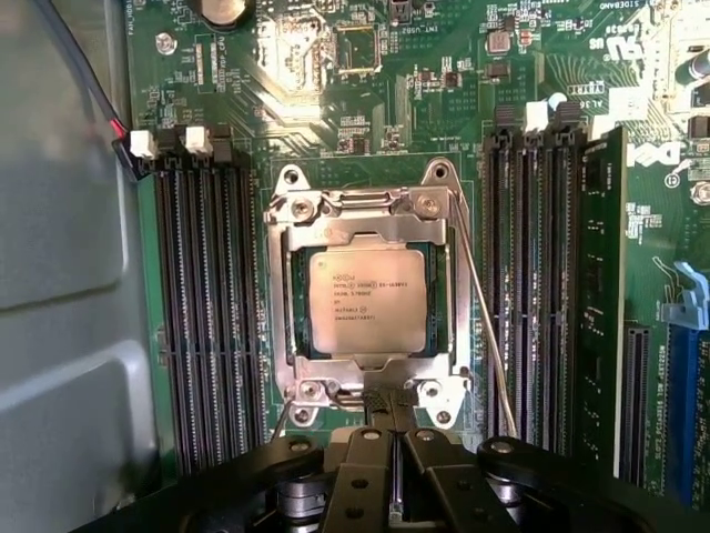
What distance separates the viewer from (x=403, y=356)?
6.46 inches

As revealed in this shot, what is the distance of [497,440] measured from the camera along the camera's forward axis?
0.105 metres

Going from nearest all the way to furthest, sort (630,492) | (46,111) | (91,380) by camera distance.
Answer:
(630,492)
(46,111)
(91,380)

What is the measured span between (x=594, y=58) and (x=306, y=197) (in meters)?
0.115

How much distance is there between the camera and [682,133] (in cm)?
15.5

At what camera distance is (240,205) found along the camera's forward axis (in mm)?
167

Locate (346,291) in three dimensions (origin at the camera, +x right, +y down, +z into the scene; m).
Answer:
(-0.003, 0.007, 0.163)

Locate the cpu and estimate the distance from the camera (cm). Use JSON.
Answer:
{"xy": [366, 301], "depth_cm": 16.3}

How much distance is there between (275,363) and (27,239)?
92 mm

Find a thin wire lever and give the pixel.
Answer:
(489,330)

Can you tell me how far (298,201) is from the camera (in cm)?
16.3

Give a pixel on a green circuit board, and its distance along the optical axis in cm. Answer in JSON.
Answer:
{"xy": [333, 133], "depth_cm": 16.6}

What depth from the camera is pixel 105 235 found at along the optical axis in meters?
0.158

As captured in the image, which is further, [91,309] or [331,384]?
[331,384]

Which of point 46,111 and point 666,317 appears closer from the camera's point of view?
point 46,111

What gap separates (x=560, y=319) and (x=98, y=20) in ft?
0.661

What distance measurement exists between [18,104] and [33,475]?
0.108 meters

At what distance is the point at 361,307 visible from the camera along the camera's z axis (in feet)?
0.535

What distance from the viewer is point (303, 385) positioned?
0.555 feet

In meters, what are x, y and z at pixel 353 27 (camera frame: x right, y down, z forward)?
(0.000, -0.091, 0.161)
